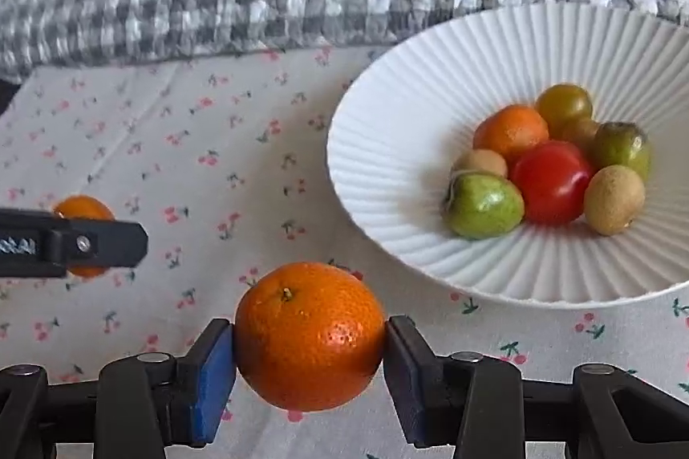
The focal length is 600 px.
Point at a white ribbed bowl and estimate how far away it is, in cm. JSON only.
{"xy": [407, 131], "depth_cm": 30.1}
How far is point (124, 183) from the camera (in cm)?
37.8
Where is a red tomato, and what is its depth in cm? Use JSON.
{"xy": [551, 183], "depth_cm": 24.0}
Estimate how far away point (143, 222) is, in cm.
34.3
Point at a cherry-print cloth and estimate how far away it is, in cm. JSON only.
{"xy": [166, 147], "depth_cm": 39.4}
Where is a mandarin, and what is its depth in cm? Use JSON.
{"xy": [310, 335], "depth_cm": 12.3}
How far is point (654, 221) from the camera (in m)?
0.225
